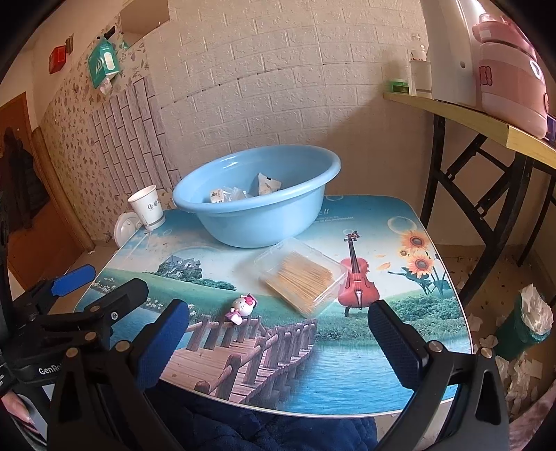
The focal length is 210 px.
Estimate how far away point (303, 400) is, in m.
0.134
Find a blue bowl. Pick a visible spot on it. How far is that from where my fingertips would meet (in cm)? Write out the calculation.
Where the fingertips would meet: at (280, 296), depth ≈ 12.9 cm
Blue bowl: at (259, 221), depth ≈ 24.8 cm
Ahead = object depth − fingertip depth = 24.8 − 12.9 = 11.9 cm
Right of the fingertips ≈ -2.3 cm
Down from the fingertips ≈ -5.6 cm
Straight-line distance = √(ahead² + right² + down²) = √(11.9² + (-2.3)² + (-5.6)²) = 13.4 cm
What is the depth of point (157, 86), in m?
0.622
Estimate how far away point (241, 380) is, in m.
0.155
